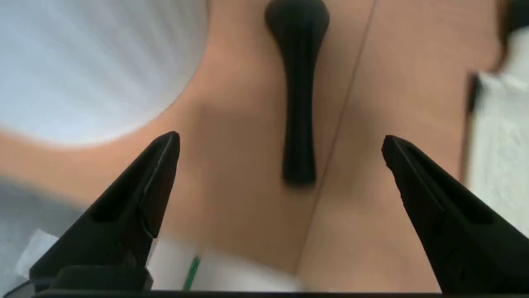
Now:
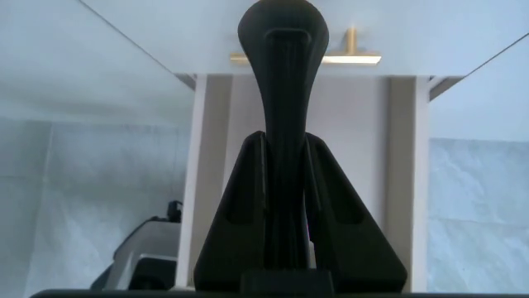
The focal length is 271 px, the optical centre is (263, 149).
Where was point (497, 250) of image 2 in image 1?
out of view
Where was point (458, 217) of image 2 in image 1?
out of view
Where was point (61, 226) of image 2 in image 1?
out of view
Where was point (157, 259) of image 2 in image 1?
out of view
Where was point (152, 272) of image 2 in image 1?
out of view
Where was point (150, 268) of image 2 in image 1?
out of view
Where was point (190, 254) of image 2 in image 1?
out of view
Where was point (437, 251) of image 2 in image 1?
out of view
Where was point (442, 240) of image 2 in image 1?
out of view
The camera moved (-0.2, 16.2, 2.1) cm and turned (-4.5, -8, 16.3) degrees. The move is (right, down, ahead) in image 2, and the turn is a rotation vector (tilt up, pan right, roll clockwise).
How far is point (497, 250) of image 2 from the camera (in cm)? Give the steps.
In image 1: out of view, so can't triangulate
Estimated depth ≈ 78.1 cm
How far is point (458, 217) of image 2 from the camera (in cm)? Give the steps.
In image 1: out of view, so can't triangulate
Estimated depth ≈ 79.2 cm
